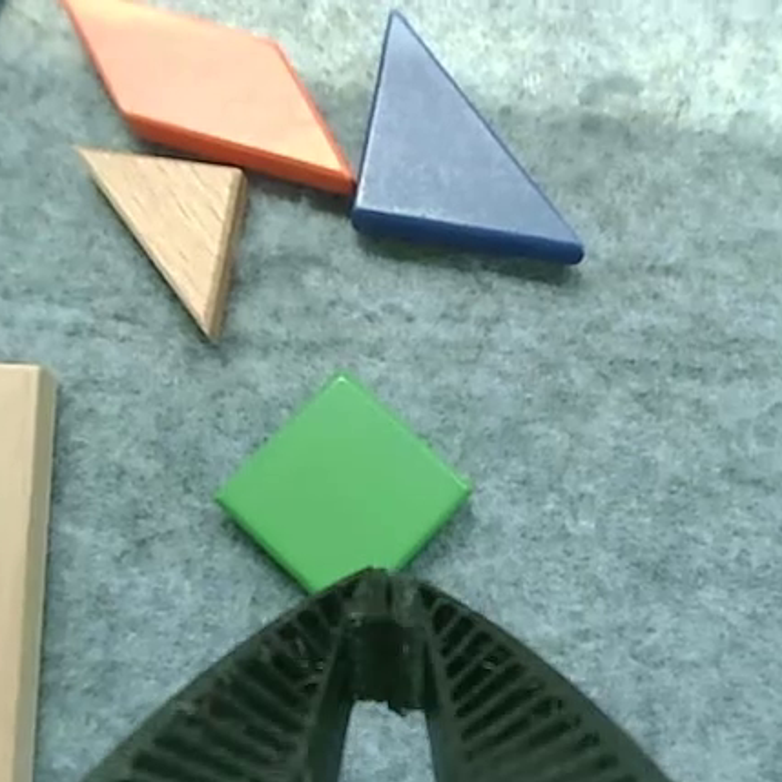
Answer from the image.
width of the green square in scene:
3.5 centimetres
